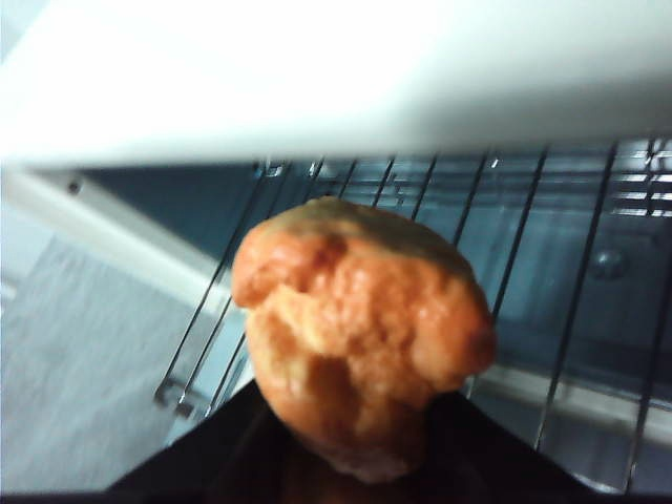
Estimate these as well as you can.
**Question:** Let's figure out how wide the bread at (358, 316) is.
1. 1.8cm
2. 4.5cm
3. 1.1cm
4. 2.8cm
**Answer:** 2.

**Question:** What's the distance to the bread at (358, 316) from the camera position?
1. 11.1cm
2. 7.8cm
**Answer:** 2.

